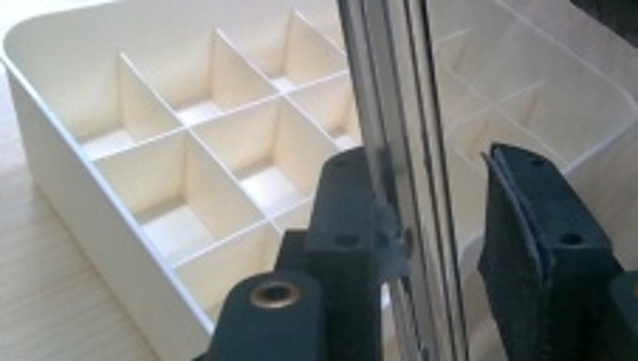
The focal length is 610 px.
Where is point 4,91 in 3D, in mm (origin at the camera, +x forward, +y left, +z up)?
(350, 171, 49)

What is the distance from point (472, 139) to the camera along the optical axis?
0.131 meters

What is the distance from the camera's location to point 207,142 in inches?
12.04

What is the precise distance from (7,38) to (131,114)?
0.254 feet

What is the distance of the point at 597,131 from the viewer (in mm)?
194

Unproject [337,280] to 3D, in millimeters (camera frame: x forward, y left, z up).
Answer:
(77, -2, -12)

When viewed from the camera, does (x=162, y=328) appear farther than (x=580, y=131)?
Yes

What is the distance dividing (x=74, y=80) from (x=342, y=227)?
26.5cm

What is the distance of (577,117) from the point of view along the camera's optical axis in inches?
7.19

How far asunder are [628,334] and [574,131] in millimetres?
133

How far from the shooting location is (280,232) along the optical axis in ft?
0.860

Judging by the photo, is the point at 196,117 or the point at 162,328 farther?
the point at 196,117

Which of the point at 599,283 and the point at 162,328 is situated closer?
the point at 599,283

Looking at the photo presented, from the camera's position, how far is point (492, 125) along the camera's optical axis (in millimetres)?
142

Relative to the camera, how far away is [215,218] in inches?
11.79

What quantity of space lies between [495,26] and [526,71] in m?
0.024

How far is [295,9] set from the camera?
0.381 meters

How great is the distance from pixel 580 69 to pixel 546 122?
2.7 centimetres

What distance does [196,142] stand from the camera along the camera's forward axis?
0.941 ft

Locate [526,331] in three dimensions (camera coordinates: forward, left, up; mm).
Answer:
(80, -28, -20)

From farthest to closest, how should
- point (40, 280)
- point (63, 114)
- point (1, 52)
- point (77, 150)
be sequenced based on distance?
point (63, 114) > point (40, 280) > point (1, 52) > point (77, 150)

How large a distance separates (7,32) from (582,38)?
0.747 ft

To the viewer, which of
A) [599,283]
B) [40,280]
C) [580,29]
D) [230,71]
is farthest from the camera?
[230,71]
